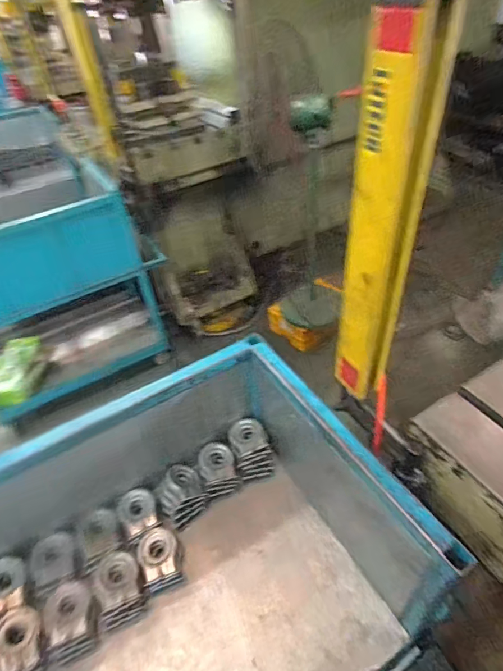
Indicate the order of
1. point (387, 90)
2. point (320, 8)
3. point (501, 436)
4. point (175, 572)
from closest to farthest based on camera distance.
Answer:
point (387, 90) → point (501, 436) → point (175, 572) → point (320, 8)

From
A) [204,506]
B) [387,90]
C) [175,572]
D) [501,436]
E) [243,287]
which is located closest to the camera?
[387,90]

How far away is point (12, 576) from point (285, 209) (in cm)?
196.6

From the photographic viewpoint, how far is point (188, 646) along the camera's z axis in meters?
0.862

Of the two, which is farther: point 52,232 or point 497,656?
point 52,232

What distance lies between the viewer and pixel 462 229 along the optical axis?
91.94 inches

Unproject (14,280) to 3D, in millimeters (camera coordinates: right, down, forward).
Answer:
(-1129, -263, 1900)

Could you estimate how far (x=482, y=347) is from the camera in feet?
7.412

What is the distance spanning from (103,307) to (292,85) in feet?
5.395

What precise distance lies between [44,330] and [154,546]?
169.1 centimetres

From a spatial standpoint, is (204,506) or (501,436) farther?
(204,506)

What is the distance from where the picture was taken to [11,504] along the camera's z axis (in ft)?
3.336

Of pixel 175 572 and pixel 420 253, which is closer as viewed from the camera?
pixel 175 572

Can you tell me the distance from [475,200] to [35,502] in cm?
261.8

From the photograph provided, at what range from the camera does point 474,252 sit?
89.02 inches

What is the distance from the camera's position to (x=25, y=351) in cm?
223.0

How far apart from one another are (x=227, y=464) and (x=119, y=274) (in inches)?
53.23

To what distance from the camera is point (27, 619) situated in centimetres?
87.3

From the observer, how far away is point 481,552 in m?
0.722

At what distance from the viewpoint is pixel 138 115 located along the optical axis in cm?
206.6

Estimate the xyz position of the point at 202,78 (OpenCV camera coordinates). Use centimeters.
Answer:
(-28.4, -149.9, 231.2)

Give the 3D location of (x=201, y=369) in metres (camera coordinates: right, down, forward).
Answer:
(-0.124, 0.084, 1.001)

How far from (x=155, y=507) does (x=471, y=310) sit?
2.017m
